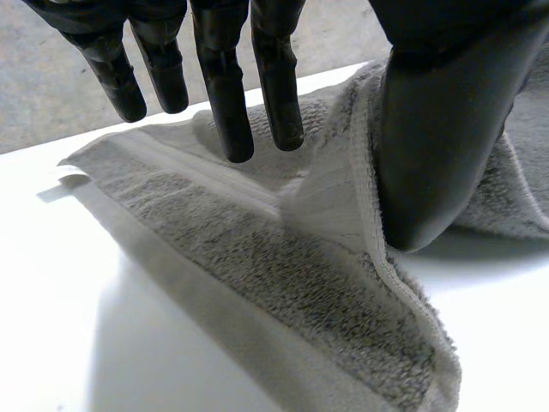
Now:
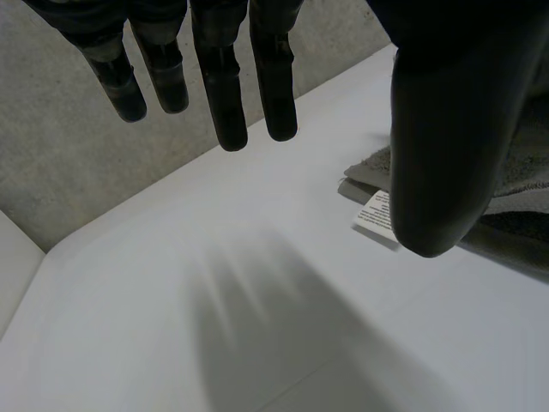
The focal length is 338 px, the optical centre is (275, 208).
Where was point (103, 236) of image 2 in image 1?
out of view
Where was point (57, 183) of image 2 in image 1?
out of view
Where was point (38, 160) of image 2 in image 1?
out of view
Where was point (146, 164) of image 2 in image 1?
[23, 124]
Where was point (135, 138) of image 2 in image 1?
[14, 93]
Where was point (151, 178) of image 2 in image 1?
[27, 141]
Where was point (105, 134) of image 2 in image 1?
out of view
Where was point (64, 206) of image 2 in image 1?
out of view
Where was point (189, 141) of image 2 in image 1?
[81, 113]
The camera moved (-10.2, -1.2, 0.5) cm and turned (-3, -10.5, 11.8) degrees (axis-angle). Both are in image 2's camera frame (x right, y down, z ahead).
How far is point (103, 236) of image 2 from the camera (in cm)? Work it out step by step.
Same point in image 1: out of view, so can't triangulate
Depth ≈ 52.9 cm
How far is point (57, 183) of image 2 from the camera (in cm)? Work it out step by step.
Same point in image 1: out of view, so can't triangulate
Depth ≈ 58.5 cm
